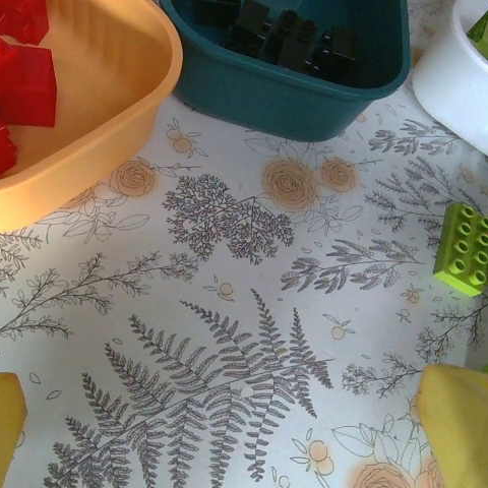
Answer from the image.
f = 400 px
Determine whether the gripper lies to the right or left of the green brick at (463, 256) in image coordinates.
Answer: Left.
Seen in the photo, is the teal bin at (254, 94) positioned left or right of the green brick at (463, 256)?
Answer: Left.
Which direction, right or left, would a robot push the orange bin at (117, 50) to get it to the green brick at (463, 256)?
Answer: Right.
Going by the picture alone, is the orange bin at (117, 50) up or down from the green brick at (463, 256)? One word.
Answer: Up.
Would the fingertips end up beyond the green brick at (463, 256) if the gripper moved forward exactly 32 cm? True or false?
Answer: True.
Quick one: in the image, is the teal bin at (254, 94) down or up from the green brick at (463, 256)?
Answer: Up.
